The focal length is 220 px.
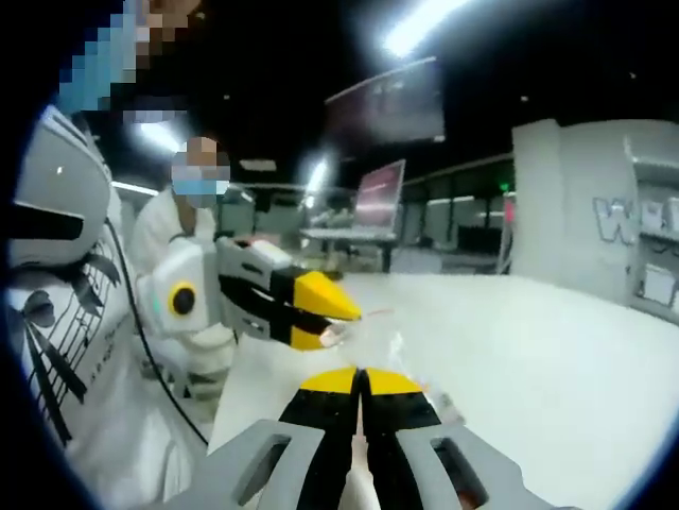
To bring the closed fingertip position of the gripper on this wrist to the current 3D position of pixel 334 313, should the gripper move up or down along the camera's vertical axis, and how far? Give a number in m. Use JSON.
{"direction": "up", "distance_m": 0.025}

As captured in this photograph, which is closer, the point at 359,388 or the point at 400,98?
the point at 359,388

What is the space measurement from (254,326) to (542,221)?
123.62 inches

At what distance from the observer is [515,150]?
2.295 metres

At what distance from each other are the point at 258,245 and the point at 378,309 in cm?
29.3

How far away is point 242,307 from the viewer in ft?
0.501

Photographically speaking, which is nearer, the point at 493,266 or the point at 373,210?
the point at 373,210

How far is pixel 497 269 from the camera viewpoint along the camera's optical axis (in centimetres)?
258.9

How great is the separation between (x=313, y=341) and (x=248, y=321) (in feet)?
0.189

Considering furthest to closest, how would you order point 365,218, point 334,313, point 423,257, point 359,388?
point 423,257 > point 365,218 > point 334,313 > point 359,388

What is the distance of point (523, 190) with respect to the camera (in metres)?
2.262

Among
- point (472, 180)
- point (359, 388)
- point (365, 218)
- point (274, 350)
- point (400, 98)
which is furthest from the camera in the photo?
point (472, 180)

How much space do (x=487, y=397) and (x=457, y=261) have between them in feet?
8.090

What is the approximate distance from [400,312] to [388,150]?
1.887 feet

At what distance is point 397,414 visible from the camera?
6.8 centimetres

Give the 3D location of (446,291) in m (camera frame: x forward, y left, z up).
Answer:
(0.574, -0.255, -0.076)

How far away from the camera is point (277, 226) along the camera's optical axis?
408.0 centimetres

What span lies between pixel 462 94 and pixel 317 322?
3.416 meters

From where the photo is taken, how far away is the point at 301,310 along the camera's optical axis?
14.6 cm

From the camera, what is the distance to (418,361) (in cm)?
22.5

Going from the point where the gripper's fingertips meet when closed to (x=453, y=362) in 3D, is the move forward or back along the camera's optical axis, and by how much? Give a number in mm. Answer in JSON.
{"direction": "forward", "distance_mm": 93}

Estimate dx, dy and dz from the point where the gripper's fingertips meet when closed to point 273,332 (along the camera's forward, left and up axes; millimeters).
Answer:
(21, 68, 7)

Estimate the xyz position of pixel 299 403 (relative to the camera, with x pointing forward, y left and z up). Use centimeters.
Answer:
(7.4, 2.1, -5.4)

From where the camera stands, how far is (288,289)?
0.136 meters

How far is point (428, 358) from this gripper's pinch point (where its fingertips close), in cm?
13.9

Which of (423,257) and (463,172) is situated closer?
(423,257)

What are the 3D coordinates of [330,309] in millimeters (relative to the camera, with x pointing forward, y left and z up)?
(132, 13, -28)
